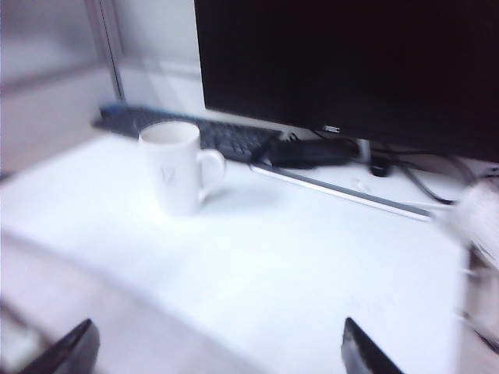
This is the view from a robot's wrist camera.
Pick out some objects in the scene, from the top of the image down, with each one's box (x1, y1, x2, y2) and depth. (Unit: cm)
1. black monitor: [195, 0, 499, 161]; 47.8 cm
2. black keyboard: [93, 107, 281, 163]; 71.0 cm
3. white mug: [139, 121, 225, 216]; 48.2 cm
4. black plastic device: [266, 139, 358, 168]; 65.7 cm
5. black cable: [383, 143, 456, 205]; 67.8 cm
6. black cable: [371, 149, 476, 185]; 61.9 cm
7. black plastic device: [370, 156, 393, 177]; 63.5 cm

